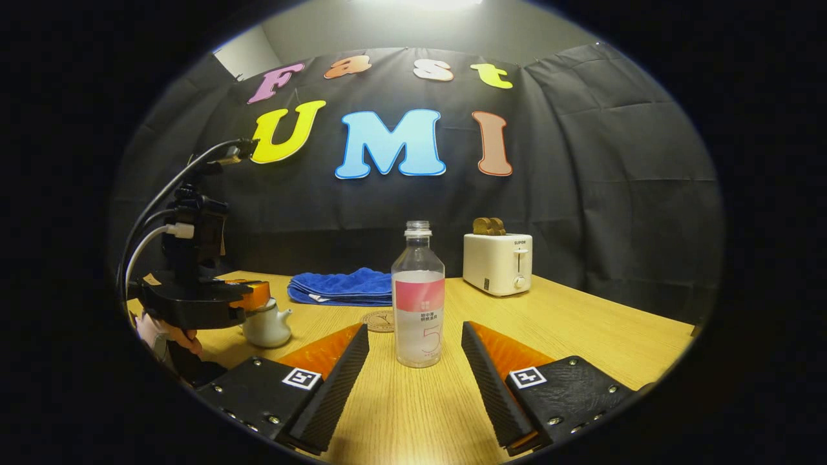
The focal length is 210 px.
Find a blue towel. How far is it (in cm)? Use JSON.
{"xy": [357, 289], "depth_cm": 43.6}
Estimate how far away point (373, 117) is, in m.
0.594
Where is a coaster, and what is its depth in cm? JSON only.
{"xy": [377, 318], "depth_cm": 34.7}
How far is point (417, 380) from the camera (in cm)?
18.1
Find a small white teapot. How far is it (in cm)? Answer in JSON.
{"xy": [265, 328], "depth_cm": 20.1}
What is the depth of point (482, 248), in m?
0.510
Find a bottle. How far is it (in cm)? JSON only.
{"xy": [417, 270], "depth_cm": 19.7}
